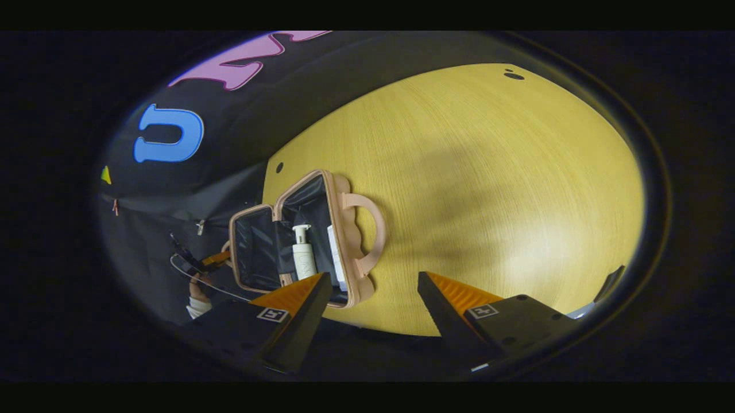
- What's the depth of the spot at pixel x=482, y=301 in this frame?
A. 15.9 centimeters
B. 7.9 centimeters
- B. 7.9 centimeters
- What's the camera depth reading for the spot at pixel x=438, y=267?
A. 24.5 centimeters
B. 13.6 centimeters
- A. 24.5 centimeters
- So how far away from us is the white pump bottle near x=303, y=252 in this picture?
A. 36.8 centimeters
B. 71.9 centimeters
- A. 36.8 centimeters
- From the camera, how far is the spot at pixel x=417, y=193?
A. 27.6 centimeters
B. 57.8 centimeters
- A. 27.6 centimeters
- Checking: how far is the spot at pixel x=394, y=94 from my camera right now?
A. 279.4 centimeters
B. 135.0 centimeters
C. 65.2 centimeters
D. 31.5 centimeters
- D. 31.5 centimeters
- Give me the depth of the spot at pixel x=506, y=215.
A. 9.0 centimeters
B. 19.1 centimeters
C. 13.1 centimeters
- B. 19.1 centimeters
